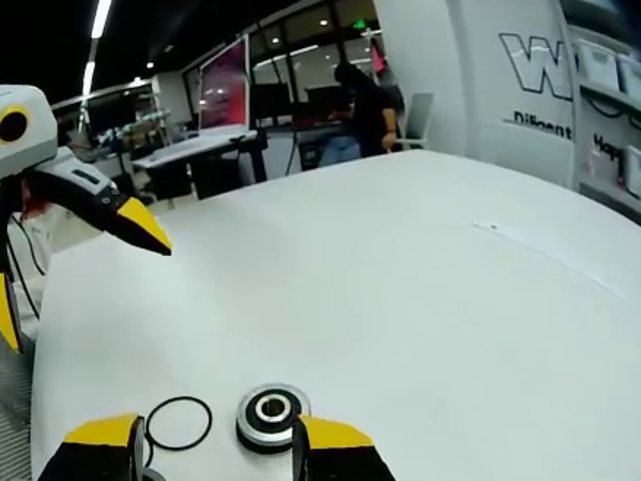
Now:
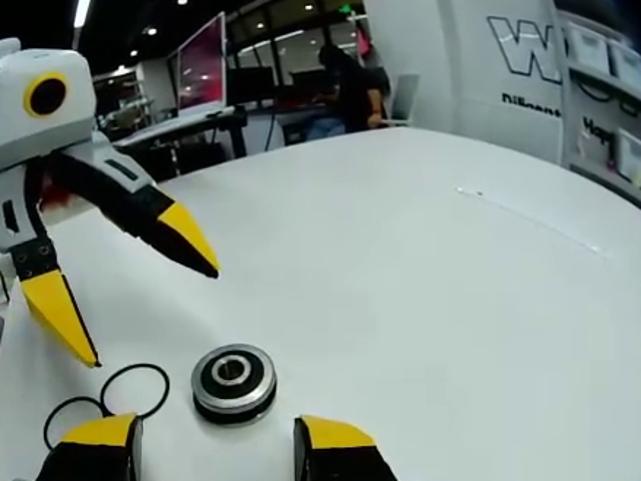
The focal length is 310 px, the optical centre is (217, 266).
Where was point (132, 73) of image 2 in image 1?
[147, 85]
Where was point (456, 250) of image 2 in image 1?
[469, 288]
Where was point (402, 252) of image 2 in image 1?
[419, 290]
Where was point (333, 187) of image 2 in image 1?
[354, 219]
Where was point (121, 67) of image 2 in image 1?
[137, 79]
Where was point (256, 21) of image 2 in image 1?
[271, 36]
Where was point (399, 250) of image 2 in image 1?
[417, 288]
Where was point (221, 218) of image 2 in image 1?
[247, 249]
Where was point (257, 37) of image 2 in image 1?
[272, 51]
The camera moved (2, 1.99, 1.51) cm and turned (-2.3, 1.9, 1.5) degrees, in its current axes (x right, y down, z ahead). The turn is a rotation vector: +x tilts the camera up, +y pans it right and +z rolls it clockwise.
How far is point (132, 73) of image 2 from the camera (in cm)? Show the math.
Match in image 1: (147, 85)
Lens distortion: too large to triangulate
Estimated depth ≈ 373.6 cm
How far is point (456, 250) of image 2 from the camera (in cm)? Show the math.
Match in image 1: (469, 288)
Lens distortion: too large to triangulate
Estimated depth ≈ 22.2 cm
